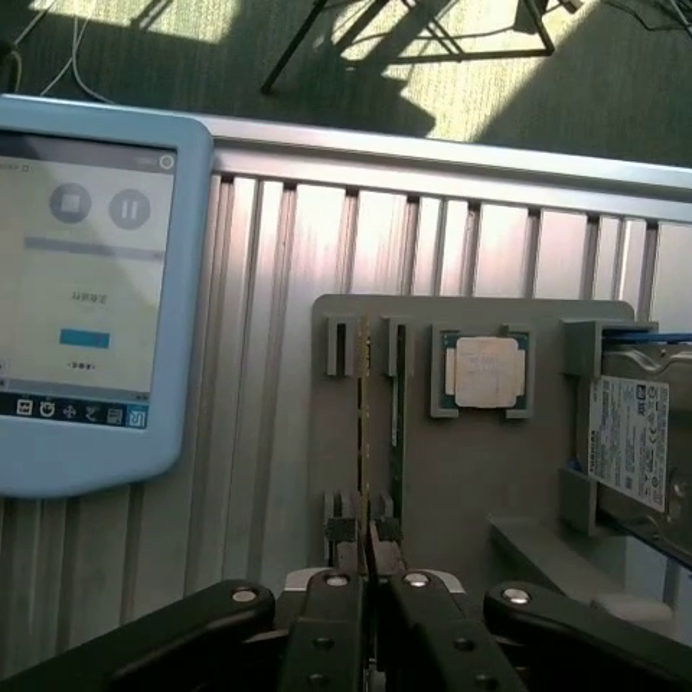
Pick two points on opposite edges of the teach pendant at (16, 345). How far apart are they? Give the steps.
Physical size ≈ 22.5 cm
Endpoints: (3, 494), (39, 101)
Size in pixels = sqrt((39 - 3)^2 + (494 - 101)^2) = 395 px
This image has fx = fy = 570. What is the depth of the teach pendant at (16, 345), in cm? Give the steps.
Depth = focal length * physical size / size in pixels = 570 * 22.5 / 395 = 32.5 cm
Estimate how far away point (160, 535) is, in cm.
35.9
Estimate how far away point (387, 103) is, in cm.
116.4
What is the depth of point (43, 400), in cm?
32.2
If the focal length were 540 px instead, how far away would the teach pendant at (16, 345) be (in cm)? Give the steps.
Depth = focal length * physical size / size in pixels = 540 * 22.5 / 395 = 30.8 cm
